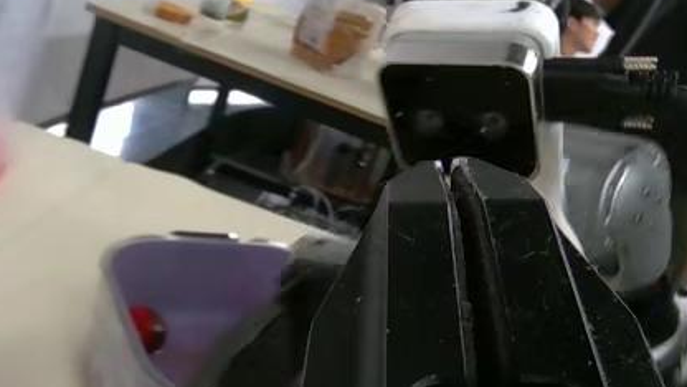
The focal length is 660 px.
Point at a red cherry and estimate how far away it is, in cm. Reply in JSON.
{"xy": [157, 339], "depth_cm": 38.8}
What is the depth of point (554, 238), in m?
0.070
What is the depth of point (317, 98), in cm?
128.2
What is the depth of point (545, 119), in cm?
18.3
